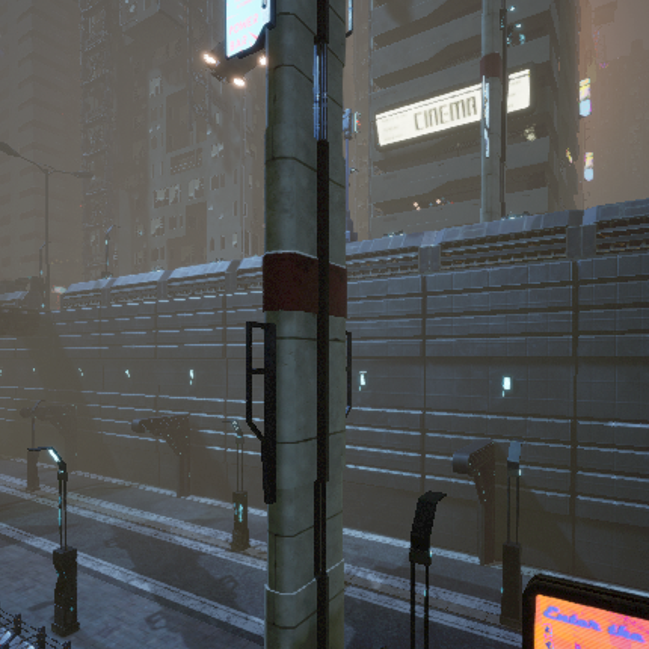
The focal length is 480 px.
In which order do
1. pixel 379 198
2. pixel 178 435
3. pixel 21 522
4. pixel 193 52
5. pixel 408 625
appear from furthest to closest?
pixel 193 52, pixel 379 198, pixel 178 435, pixel 21 522, pixel 408 625

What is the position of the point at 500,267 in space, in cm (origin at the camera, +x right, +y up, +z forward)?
(710, 219, 1964)

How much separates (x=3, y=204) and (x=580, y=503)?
8260 centimetres

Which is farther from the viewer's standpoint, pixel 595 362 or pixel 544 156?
pixel 544 156

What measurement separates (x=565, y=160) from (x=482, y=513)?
30.1 meters

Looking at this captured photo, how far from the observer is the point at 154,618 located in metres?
14.6

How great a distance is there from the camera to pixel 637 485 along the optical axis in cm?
1634

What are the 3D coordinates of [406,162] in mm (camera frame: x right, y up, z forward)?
(6056, 11637, 36530)

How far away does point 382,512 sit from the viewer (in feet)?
71.5

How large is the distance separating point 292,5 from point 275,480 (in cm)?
900

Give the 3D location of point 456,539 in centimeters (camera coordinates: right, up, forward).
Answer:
(569, -930, 1984)

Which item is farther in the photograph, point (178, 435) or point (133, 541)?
point (178, 435)

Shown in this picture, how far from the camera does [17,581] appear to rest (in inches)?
676

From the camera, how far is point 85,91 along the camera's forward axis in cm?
5815

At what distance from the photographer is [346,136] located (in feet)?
84.8

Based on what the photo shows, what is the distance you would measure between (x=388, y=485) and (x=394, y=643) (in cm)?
869

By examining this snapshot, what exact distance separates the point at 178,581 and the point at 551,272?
18.2m

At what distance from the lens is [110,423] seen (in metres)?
33.2

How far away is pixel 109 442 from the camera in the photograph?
33189mm

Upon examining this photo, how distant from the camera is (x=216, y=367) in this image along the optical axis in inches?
1111

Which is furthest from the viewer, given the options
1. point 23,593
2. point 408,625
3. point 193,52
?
point 193,52

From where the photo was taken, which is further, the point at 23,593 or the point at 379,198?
the point at 379,198

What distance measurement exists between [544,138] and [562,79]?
818 centimetres
